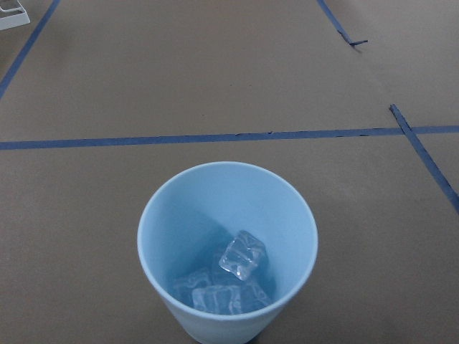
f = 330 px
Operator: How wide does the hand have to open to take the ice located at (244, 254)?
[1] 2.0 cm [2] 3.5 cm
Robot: 1
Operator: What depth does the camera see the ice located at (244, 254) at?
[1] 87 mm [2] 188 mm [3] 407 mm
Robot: 2
